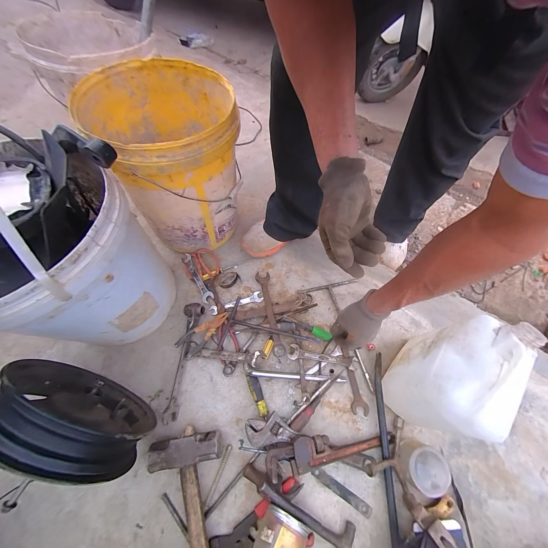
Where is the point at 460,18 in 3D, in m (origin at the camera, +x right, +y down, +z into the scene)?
(0.280, -0.383, 0.353)

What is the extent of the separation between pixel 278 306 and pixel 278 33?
1.709 ft

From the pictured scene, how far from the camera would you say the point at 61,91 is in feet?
1.98

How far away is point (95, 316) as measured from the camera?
41.5 centimetres

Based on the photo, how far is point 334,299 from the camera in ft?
2.26

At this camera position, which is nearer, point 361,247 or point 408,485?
point 361,247

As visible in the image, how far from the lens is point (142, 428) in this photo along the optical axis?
474mm

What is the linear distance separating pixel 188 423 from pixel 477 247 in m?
0.63

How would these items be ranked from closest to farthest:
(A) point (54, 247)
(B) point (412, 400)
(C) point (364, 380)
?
(A) point (54, 247)
(B) point (412, 400)
(C) point (364, 380)

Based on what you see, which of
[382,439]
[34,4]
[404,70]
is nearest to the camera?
[382,439]

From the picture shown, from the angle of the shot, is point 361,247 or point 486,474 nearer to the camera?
point 361,247

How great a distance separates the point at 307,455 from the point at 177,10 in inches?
93.52

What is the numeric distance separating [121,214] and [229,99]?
0.36 meters

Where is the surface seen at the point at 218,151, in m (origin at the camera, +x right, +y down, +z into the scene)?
(-0.110, -0.243, 0.467)

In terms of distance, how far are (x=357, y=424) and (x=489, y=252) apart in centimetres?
46.5

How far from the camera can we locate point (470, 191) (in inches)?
45.26

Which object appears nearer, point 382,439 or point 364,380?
point 382,439

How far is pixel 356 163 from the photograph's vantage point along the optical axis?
0.31 m

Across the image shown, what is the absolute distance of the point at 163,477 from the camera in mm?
493

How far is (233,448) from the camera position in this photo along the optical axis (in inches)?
20.39

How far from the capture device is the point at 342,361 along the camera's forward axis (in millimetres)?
597

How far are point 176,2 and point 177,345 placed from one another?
2.13 m

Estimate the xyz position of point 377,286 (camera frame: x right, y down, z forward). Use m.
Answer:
(0.319, 0.039, 0.727)
